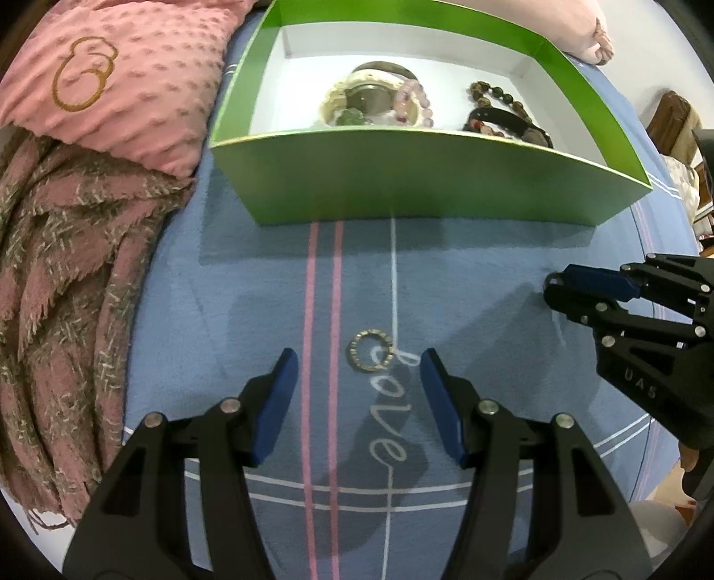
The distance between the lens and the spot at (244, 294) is 0.14m.
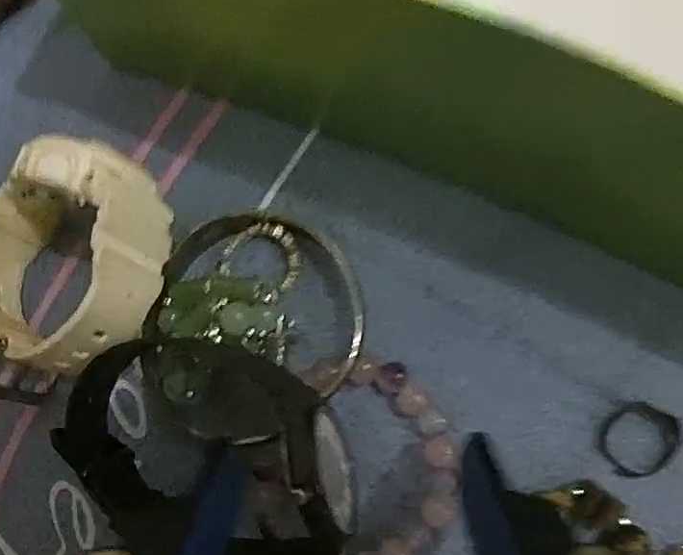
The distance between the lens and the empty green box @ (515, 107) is 0.12m.
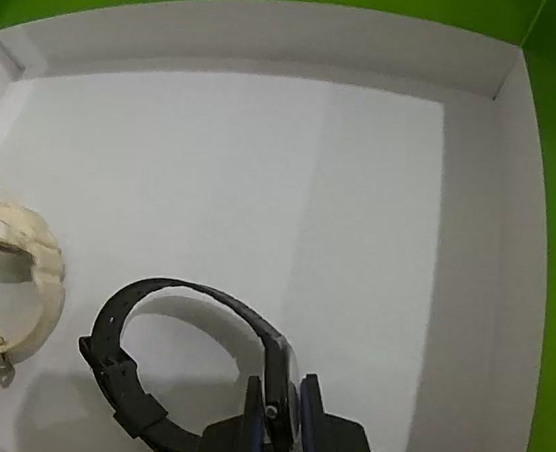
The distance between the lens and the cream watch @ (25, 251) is 0.13m.
